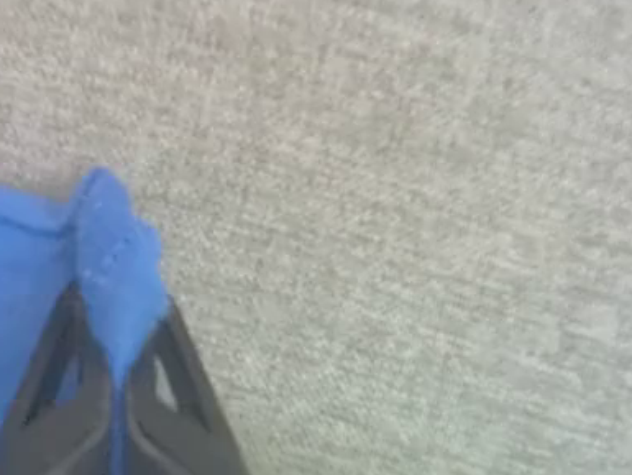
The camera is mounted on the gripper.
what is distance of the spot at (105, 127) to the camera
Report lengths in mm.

about 112 mm

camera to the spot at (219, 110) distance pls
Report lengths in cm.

about 11.6 cm

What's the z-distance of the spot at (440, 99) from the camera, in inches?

about 4.8 in

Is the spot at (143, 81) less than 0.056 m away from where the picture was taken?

no

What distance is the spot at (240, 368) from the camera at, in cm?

about 11.5 cm

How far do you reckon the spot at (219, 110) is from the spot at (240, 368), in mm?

about 37 mm

